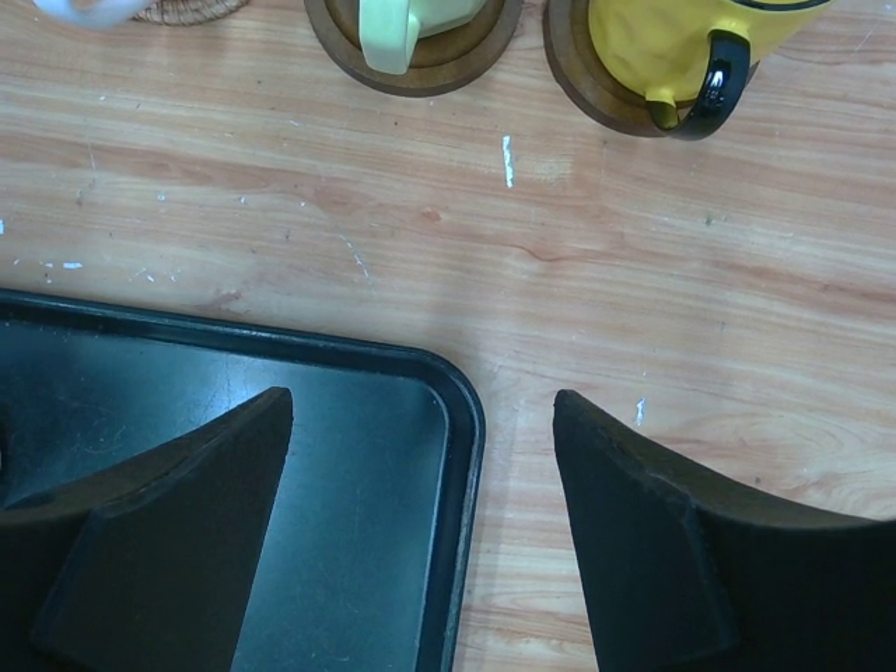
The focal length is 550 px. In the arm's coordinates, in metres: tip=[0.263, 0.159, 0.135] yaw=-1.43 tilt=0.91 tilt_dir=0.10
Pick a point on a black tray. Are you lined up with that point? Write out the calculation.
Black tray: pixel (361, 567)
Where the gripper would land if lowered straight down: (419, 383)
Offset right in the image ≈ -0.028 m
Offset up in the image ≈ -0.090 m
Image right, in the arm's axes = (cos(yaw), sin(yaw)) = (cos(-1.43), sin(-1.43)) = (0.140, -0.990)
Image up, in the arm's axes = (-sin(yaw), cos(yaw)) = (0.990, 0.140)
Move = offset right × image right + offset up × image up = -0.028 × (0.140, -0.990) + (-0.090) × (0.990, 0.140) = (-0.093, 0.015) m
New position = tip + move = (0.263, 0.159) + (-0.093, 0.015) = (0.170, 0.174) m
Distance to move = √((-0.093)² + 0.015²) = 0.094 m
Lined up (within 0.02 m)? 0.094 ≥ 0.02, so no
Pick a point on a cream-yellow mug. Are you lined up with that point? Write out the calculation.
Cream-yellow mug: pixel (674, 52)
Where the gripper would land if lowered straight down: (419, 383)
Offset right in the image ≈ 0.103 m
Offset up in the image ≈ 0.137 m
Image right, in the arm's axes = (cos(yaw), sin(yaw)) = (cos(-1.43), sin(-1.43)) = (0.140, -0.990)
Image up, in the arm's axes = (-sin(yaw), cos(yaw)) = (0.990, 0.140)
Move = offset right × image right + offset up × image up = 0.103 × (0.140, -0.990) + 0.137 × (0.990, 0.140) = (0.150, -0.083) m
New position = tip + move = (0.263, 0.159) + (0.150, -0.083) = (0.413, 0.076) m
Distance to move = √(0.150² + (-0.083)²) = 0.171 m
Lined up (within 0.02 m)? 0.171 ≥ 0.02, so no
